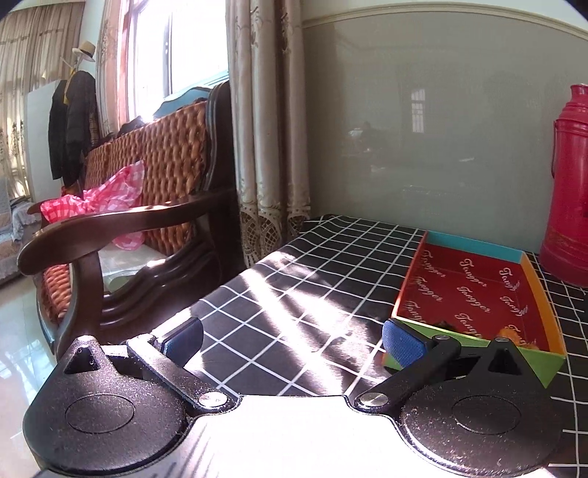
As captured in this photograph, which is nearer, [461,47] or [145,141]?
[461,47]

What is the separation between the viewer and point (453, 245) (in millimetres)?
362

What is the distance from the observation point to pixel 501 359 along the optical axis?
7.4cm

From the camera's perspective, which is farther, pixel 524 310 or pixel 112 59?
pixel 112 59

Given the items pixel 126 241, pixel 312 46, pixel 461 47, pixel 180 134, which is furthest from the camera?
pixel 126 241

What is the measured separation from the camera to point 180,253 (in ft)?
2.26

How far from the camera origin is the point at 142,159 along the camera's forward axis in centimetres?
92.1

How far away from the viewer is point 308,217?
67.6cm

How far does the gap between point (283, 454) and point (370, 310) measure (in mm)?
279

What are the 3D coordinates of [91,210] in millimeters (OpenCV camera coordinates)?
(-814, -178, 874)

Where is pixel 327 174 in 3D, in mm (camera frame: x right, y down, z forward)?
(85, -205, 679)

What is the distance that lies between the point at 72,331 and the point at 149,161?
2.242ft

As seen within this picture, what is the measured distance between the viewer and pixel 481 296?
30.5 cm

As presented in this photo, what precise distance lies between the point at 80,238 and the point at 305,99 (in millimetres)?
574

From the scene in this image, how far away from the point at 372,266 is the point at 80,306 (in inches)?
22.24

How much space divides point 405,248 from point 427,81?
14.72 inches

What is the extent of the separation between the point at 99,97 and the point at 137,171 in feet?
3.57

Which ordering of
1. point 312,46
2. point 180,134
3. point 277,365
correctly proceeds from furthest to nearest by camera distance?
1. point 180,134
2. point 312,46
3. point 277,365

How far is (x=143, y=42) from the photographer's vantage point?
43.25 inches

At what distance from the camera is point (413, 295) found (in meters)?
0.32

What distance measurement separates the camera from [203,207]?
2.104ft

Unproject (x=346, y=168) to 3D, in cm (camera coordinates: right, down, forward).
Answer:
(12.8, -21.0, 64.5)

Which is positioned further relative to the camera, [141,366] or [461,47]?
[461,47]
